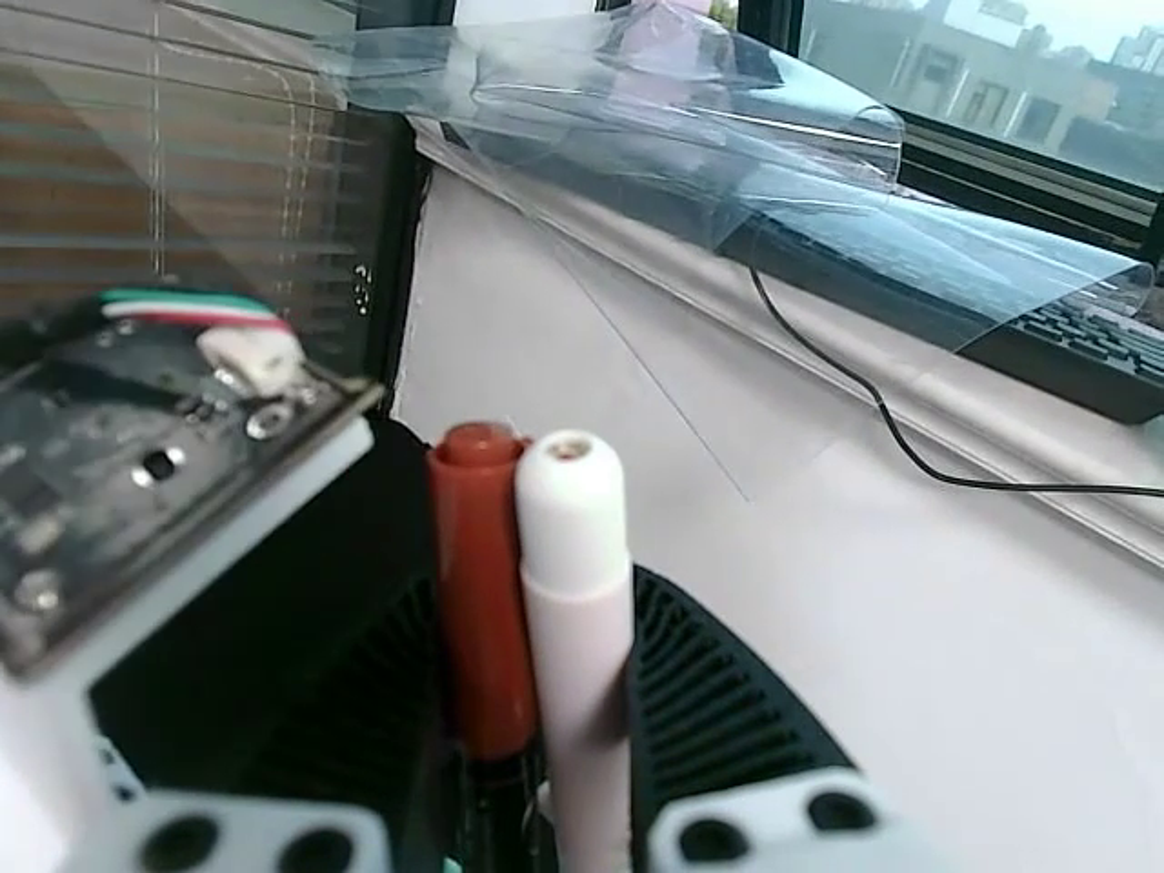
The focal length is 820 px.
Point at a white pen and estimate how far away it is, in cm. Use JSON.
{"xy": [579, 621], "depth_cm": 10.3}
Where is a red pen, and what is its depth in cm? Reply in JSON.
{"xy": [482, 602], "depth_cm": 10.5}
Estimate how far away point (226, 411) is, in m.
0.12
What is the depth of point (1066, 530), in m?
0.39
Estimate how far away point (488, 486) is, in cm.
10.0
